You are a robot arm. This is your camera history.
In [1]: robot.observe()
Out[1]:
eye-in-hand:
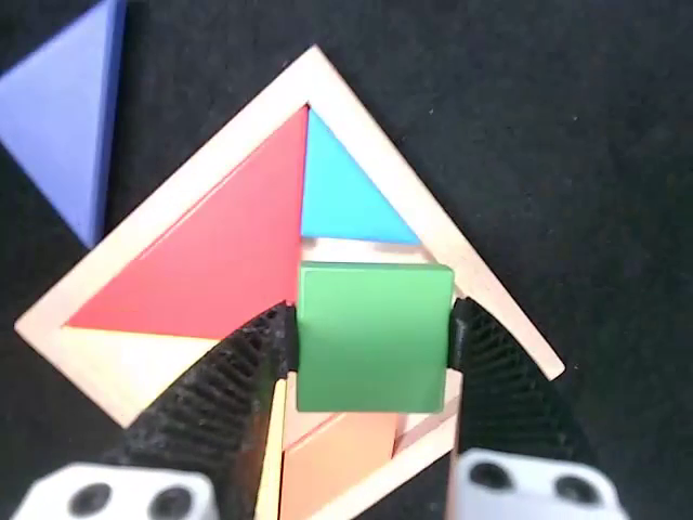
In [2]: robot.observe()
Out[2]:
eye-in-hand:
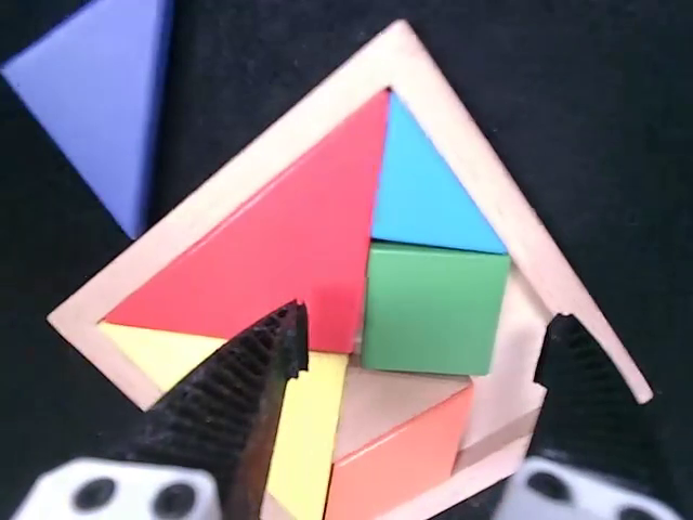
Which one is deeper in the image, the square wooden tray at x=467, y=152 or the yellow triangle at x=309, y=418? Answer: yellow triangle
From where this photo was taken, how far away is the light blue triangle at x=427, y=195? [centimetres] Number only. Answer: 12.4
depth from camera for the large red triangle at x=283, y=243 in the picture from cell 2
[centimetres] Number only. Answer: 13.0
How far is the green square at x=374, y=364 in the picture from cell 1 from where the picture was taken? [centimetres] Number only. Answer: 12.8
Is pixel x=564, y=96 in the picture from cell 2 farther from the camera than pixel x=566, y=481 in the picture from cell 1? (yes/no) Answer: yes
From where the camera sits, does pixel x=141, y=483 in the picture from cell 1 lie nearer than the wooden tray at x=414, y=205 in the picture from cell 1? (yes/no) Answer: yes
